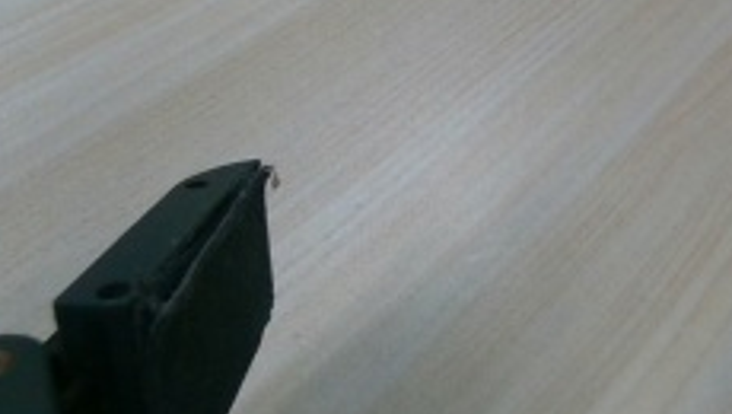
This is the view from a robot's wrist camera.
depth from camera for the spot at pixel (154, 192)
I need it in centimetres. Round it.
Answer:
15 cm.
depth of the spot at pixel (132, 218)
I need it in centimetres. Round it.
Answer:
Roughly 14 cm.
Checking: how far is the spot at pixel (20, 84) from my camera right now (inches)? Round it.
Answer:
About 6 in.
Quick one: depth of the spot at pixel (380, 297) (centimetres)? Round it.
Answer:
About 14 cm.
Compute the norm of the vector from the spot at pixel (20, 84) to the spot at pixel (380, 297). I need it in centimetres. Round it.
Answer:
The distance is about 9 cm.
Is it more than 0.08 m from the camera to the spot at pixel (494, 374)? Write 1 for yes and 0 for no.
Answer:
1
